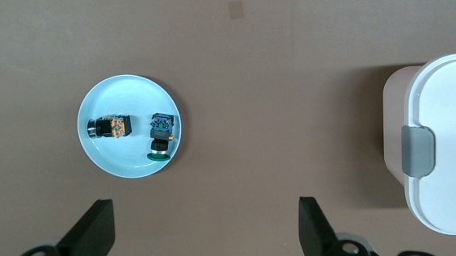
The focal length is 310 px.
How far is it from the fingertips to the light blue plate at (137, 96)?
42.1 centimeters.
